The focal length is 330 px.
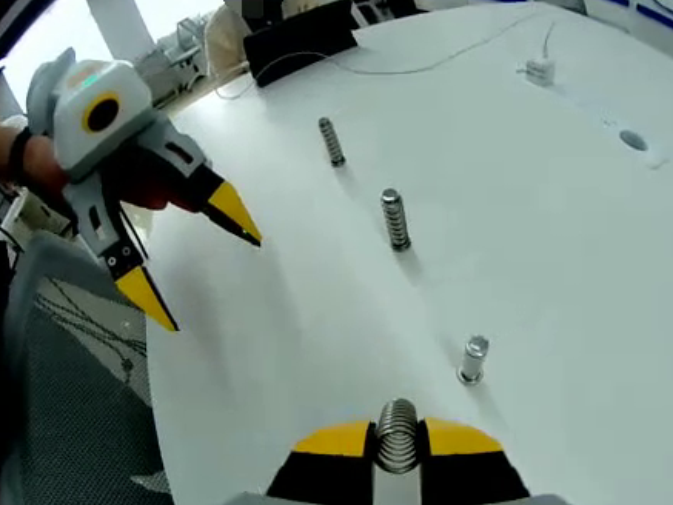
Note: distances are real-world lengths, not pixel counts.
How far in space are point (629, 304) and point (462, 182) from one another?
0.606 feet

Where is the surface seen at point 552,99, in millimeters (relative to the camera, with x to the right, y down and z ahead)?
(276, -214, 328)

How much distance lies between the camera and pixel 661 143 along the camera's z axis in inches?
9.21

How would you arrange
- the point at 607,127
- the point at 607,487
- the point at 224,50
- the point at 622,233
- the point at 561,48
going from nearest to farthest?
the point at 607,487 → the point at 622,233 → the point at 607,127 → the point at 561,48 → the point at 224,50

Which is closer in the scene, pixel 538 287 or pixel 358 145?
pixel 538 287

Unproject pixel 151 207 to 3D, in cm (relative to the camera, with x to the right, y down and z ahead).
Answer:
(-15.0, -3.7, 22.8)

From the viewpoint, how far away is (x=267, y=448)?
0.20m

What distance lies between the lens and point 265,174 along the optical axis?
15.01 inches

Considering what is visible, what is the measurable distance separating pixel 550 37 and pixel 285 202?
651 mm

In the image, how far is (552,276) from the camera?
0.20 meters

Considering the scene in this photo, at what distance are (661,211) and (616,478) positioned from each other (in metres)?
0.25

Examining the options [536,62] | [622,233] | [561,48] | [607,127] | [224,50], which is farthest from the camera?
[224,50]

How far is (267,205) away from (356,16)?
6.854 ft

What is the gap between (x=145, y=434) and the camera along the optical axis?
25.0 centimetres

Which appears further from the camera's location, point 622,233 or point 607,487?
point 622,233

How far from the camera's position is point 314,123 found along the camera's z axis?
1.389 ft

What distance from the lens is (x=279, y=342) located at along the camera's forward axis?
0.24 metres

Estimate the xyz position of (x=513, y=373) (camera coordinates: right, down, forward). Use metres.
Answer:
(0.111, 0.078, 0.175)

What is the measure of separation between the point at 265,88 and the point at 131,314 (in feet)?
1.57

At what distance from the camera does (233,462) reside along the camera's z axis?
196 millimetres

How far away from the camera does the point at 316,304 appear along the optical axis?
25.3 centimetres

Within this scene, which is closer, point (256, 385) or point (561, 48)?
point (256, 385)

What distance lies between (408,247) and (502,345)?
10.8 centimetres
